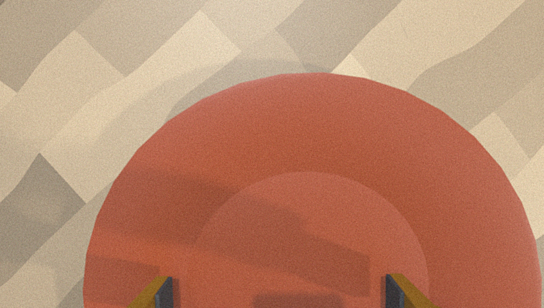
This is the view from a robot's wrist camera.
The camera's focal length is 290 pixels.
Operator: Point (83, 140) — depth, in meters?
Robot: 0.153 meters, roughly.
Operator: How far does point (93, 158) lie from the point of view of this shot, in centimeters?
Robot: 15.4 centimeters from the camera.
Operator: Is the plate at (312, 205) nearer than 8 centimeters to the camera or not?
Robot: no
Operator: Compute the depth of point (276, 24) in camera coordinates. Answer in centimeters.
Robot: The depth is 14.8 centimeters.
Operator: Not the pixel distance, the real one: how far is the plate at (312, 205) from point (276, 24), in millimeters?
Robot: approx 96 millimeters
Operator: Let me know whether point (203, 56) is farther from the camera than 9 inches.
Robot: no
